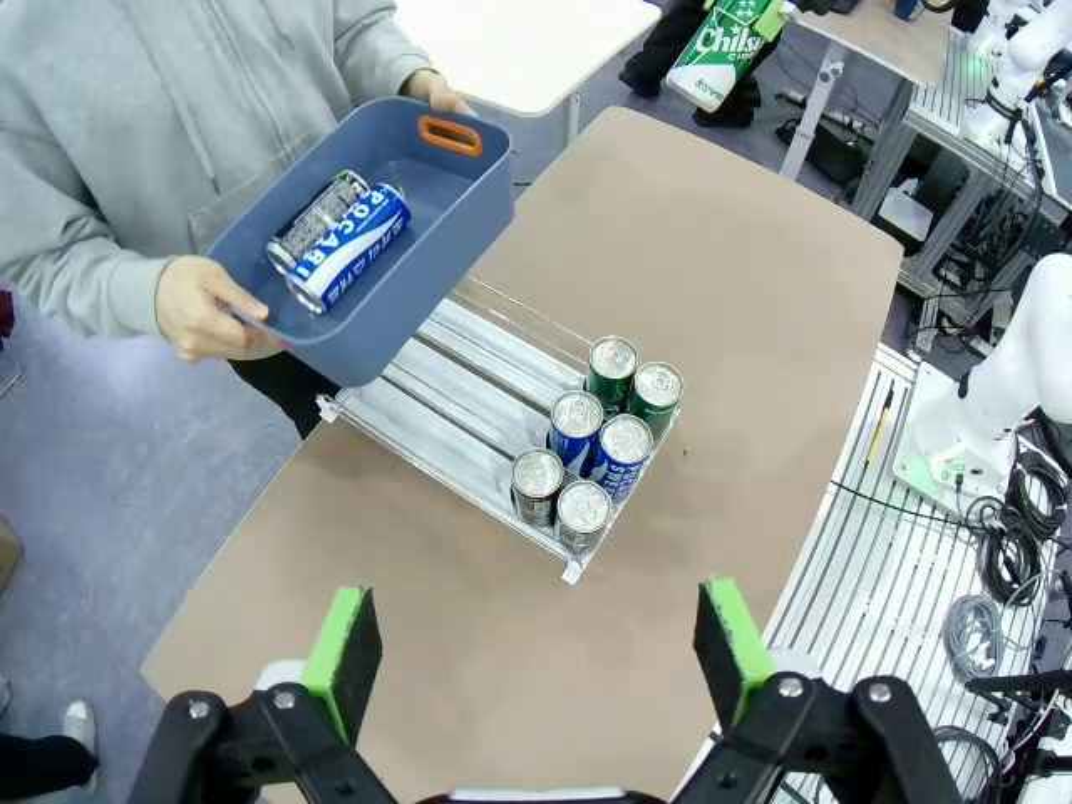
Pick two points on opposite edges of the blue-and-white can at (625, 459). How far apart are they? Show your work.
True span ~ 4.8 cm
Opposite edges: (599, 445), (641, 468)
Span in pixels = sqrt((641 - 599)**2 + (468 - 445)**2) = 48 px
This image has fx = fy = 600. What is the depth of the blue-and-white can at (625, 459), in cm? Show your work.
Depth = focal length * true span / span in pixels = 600 * 4.8 / 48 = 60.0 cm
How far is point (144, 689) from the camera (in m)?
1.325
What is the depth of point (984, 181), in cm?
134.5
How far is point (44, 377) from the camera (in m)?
1.767
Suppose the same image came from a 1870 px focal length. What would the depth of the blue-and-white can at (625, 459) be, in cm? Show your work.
Depth = focal length * true span / span in pixels = 1870 * 4.8 / 48 = 187.0 cm
